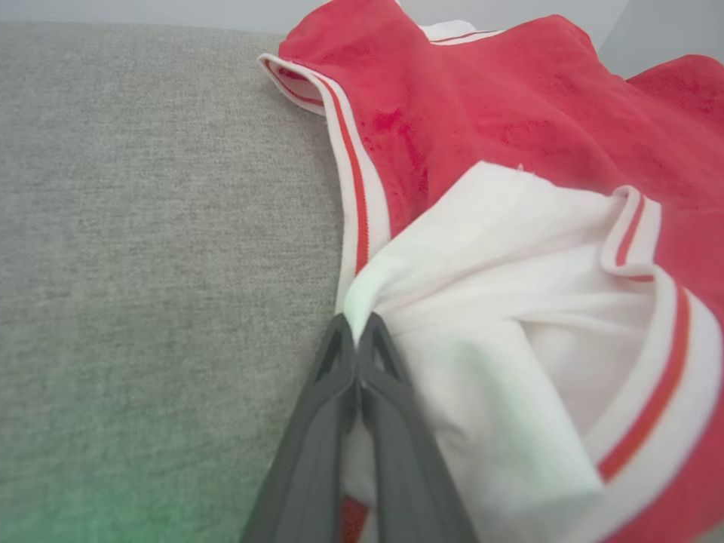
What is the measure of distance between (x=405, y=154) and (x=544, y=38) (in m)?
0.131

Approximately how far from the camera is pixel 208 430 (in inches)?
3.16

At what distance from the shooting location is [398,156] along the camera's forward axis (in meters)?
0.134

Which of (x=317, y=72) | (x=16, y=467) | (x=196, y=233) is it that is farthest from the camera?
(x=317, y=72)

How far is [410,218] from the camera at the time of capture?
119 millimetres

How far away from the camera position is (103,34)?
0.181 metres

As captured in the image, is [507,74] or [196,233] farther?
[507,74]

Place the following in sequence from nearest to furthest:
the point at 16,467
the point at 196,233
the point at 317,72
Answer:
the point at 16,467 < the point at 196,233 < the point at 317,72

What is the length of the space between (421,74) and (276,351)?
124 millimetres

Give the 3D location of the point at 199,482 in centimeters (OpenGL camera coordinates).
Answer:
(-3.3, -4.3, -7.5)

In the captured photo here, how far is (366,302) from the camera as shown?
93 millimetres

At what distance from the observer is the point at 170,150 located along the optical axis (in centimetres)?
12.9

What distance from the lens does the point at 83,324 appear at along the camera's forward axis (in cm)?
8.9

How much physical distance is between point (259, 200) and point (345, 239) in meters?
0.032

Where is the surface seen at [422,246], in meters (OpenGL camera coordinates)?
(0.017, 0.007, -0.102)

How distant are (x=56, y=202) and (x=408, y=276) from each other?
0.108 metres

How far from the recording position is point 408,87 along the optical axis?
0.149m

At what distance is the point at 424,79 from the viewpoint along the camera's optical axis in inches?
5.80

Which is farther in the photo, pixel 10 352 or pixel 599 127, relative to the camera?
pixel 599 127

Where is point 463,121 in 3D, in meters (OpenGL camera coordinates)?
(0.038, 0.057, -0.139)

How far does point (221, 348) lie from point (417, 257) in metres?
0.055
